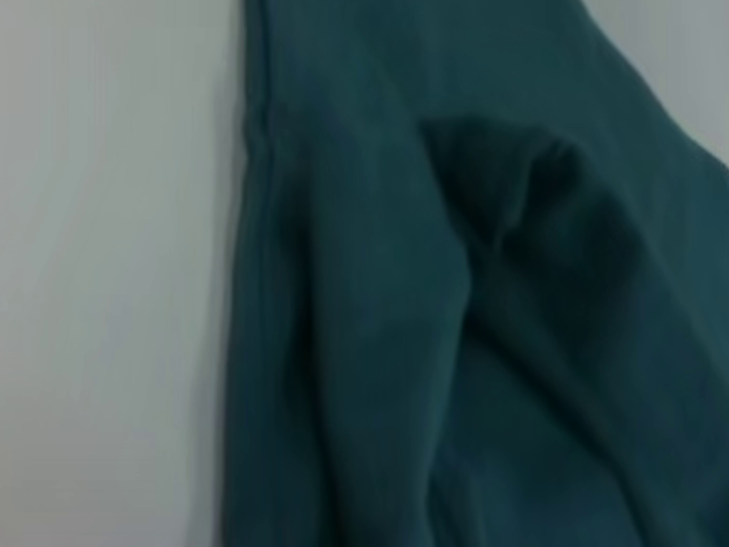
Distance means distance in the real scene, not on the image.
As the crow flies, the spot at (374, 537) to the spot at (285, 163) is 93 mm.
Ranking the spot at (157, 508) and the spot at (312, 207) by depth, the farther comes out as the spot at (312, 207).
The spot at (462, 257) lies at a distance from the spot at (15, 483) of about 119 mm.
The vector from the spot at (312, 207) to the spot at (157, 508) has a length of 84 mm.
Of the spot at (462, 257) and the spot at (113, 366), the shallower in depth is the spot at (113, 366).
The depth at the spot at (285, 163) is 281 mm.
